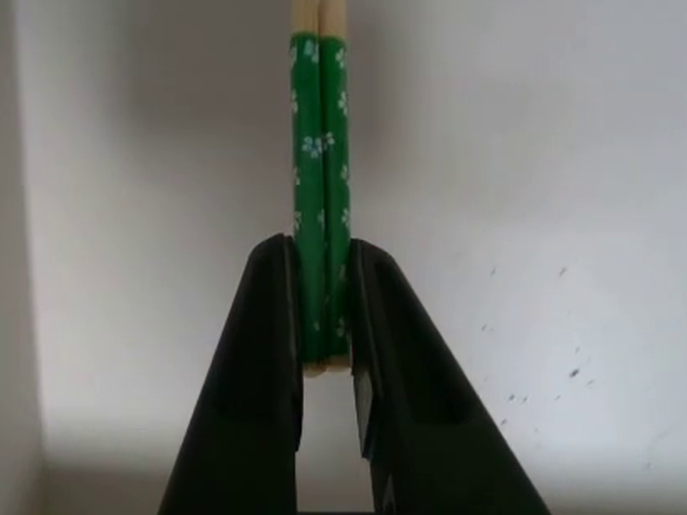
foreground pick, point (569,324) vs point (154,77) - point (154,77)
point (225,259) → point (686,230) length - 6.7 inches
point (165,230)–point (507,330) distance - 5.4 inches
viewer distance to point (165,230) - 7.9 inches
